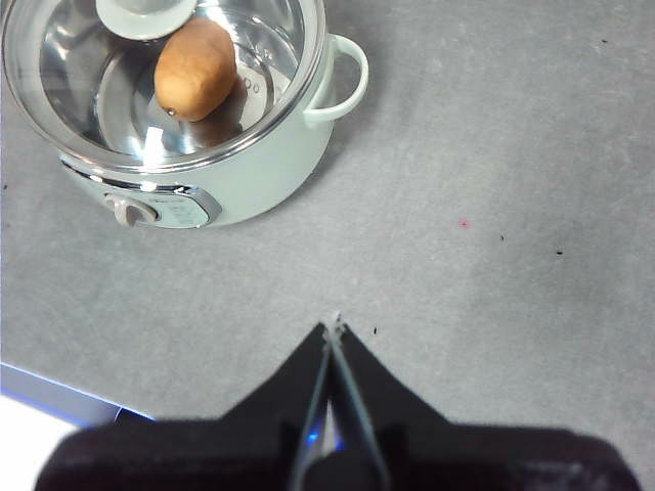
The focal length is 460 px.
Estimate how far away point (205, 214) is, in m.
0.367
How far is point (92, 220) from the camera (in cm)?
45.1
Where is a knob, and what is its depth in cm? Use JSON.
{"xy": [128, 210], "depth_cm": 35.2}
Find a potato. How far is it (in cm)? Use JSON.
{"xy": [197, 65], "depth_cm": 37.1}
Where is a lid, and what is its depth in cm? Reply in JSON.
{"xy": [80, 79], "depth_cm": 40.5}
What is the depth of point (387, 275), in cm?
43.0
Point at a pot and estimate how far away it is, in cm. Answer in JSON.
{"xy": [221, 169], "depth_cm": 32.8}
